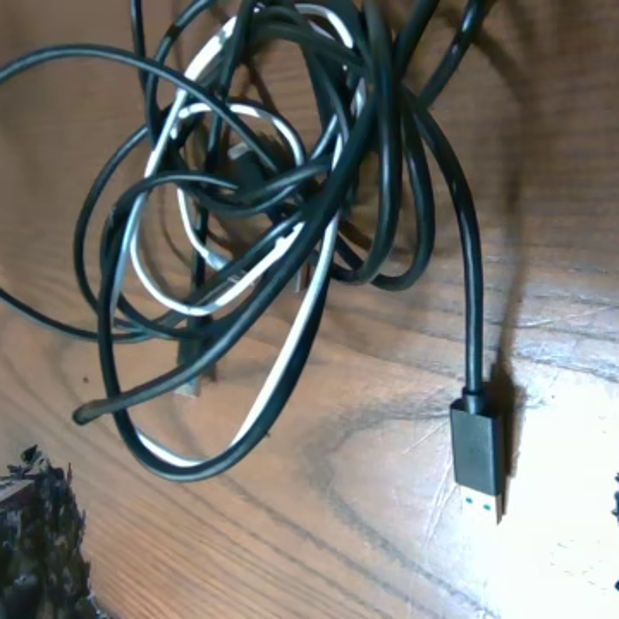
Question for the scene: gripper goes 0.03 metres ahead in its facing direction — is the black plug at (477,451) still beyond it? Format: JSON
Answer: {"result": true}
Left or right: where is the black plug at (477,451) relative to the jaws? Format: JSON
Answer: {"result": "right"}
